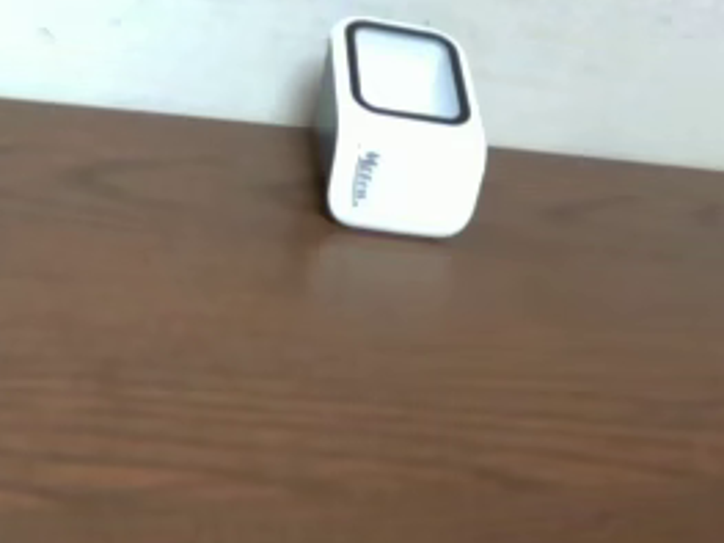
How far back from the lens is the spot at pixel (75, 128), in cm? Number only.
54.8
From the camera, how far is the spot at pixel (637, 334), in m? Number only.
0.496
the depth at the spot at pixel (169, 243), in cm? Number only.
46.2
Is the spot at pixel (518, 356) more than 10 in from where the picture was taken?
yes
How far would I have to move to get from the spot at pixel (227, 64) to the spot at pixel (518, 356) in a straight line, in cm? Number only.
28.3
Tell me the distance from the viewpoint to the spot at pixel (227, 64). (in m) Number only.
0.595
